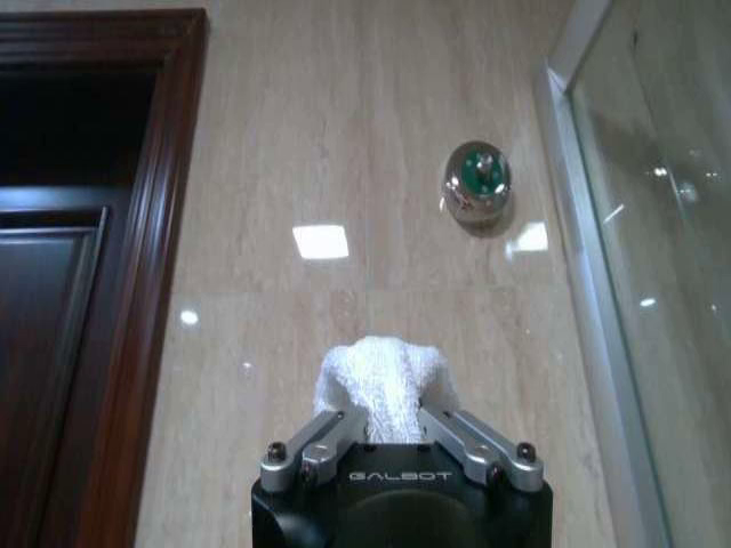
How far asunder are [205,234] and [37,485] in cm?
34.0

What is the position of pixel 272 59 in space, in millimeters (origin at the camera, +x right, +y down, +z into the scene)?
(-152, -254, 574)

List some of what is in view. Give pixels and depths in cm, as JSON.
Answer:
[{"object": "white towel", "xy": [383, 383], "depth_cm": 17.2}]

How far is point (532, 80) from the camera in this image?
0.564 meters

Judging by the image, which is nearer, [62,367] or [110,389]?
[110,389]

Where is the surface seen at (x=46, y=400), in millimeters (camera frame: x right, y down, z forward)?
(-466, 131, 528)

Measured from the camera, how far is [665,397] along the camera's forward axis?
0.380 m

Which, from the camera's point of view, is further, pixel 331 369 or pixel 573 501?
pixel 573 501

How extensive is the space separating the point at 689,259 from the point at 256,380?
46.3 centimetres

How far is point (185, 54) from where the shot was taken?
56.2 centimetres

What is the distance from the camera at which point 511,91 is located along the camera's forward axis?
0.557 metres

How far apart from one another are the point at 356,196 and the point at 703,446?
0.418 metres

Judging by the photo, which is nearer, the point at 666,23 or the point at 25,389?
the point at 666,23

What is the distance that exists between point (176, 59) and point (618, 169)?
0.622 m

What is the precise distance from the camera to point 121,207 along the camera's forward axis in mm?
616

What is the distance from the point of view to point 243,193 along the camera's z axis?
1.657 ft

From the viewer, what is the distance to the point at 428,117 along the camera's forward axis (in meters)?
0.542

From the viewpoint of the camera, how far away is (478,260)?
0.474 m
